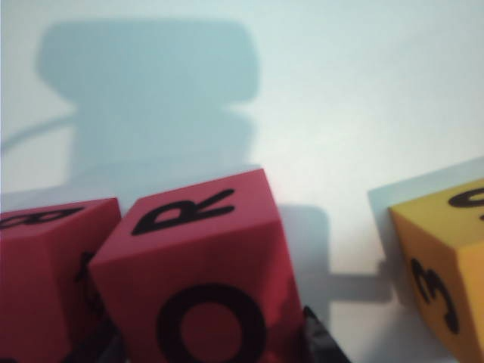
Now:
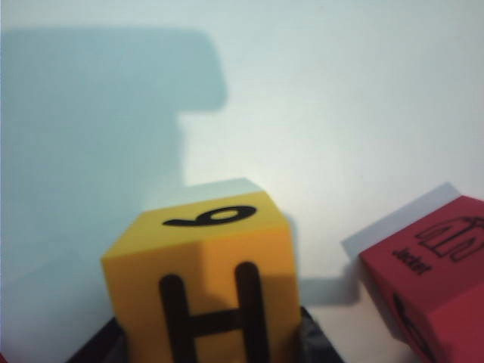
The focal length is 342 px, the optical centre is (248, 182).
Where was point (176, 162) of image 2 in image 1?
out of view
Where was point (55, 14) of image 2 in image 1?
out of view
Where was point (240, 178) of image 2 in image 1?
out of view
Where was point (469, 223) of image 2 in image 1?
out of view
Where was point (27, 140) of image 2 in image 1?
out of view
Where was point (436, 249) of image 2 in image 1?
out of view
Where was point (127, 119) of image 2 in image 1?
out of view
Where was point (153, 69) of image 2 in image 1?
out of view
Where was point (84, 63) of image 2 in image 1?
out of view
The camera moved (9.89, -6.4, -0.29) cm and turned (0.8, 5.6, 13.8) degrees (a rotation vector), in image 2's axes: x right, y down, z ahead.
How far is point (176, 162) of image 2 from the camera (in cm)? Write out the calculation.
In image 1: out of view, so can't triangulate
Depth by eye ≈ 13.6 cm
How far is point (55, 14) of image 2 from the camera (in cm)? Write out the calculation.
In image 1: out of view, so can't triangulate
Depth by eye ≈ 12.5 cm
